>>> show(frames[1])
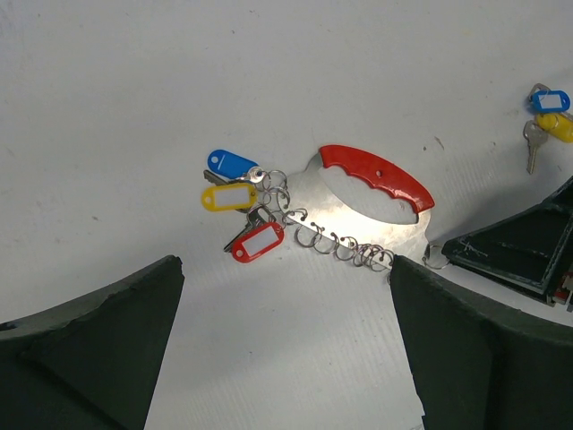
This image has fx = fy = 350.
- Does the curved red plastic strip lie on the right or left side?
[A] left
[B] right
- B
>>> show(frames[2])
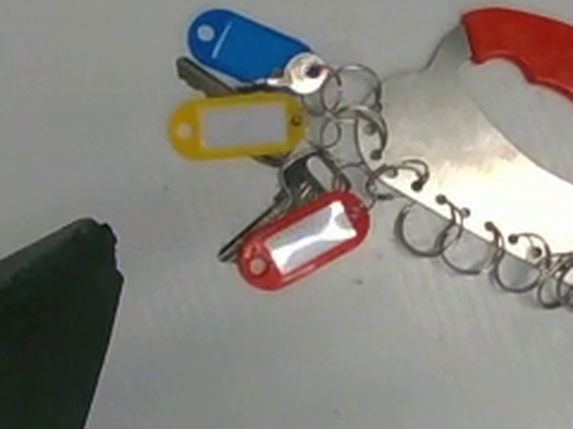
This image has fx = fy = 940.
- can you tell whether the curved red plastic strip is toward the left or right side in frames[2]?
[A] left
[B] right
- B
